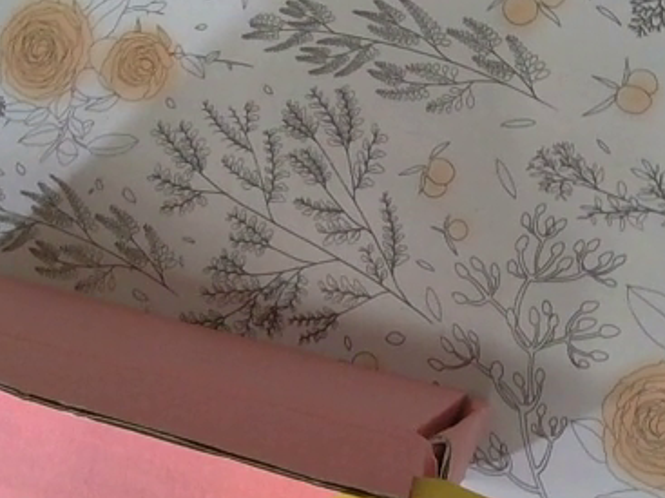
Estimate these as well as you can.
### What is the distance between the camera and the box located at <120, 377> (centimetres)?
11.7 cm.

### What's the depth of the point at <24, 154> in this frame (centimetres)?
28.1 cm.

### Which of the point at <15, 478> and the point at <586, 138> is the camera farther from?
The point at <586, 138>.

